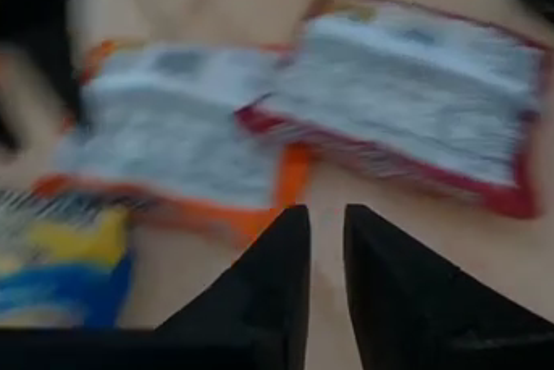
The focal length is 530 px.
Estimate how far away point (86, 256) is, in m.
0.246
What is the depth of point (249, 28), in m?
0.351
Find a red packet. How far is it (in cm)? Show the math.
Location: (412, 96)
Edges: (282, 56), (534, 130)
Size in the image = √((534 − 282)² + (130 − 56)²) = 263 px
Real size ≈ 13.2 cm
Distance = focal length × real size / size in the image = 530 × 13.2 / 263 = 26.6 cm
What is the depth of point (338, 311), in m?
0.245
